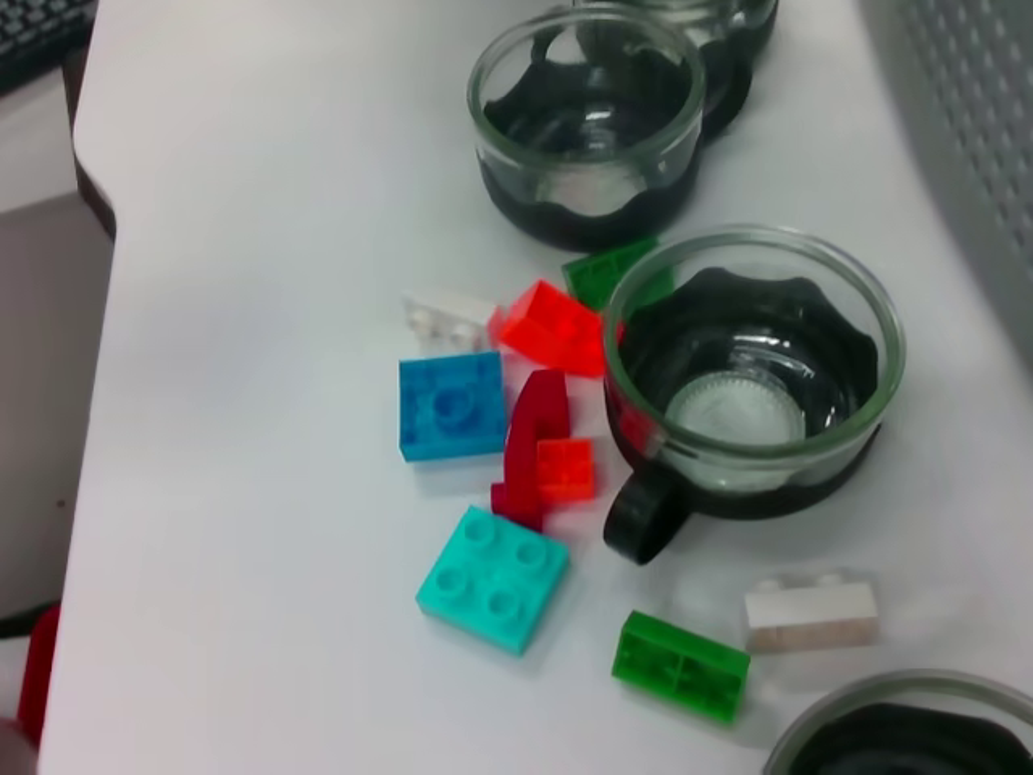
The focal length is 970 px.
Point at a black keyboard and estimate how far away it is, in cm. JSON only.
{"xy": [41, 31], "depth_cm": 75.0}
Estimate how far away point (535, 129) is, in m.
0.350
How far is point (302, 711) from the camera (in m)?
0.257
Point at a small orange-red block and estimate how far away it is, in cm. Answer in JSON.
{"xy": [565, 467], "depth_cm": 27.7}
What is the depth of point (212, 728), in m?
0.257
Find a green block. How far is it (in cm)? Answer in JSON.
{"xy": [665, 661], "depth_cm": 24.3}
